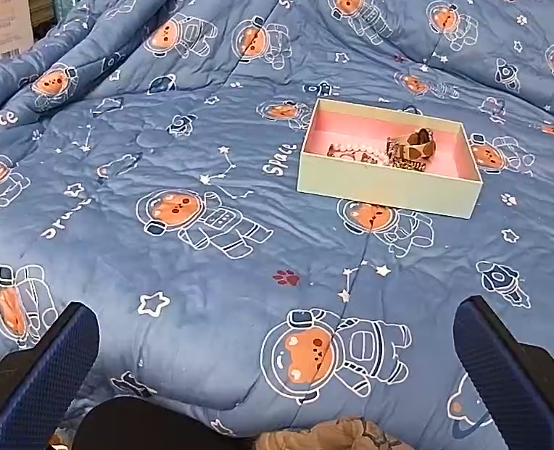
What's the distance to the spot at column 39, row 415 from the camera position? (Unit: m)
0.078
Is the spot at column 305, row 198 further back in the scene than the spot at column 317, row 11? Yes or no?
No
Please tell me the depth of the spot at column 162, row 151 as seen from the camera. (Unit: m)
0.513
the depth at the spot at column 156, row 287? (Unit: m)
0.353
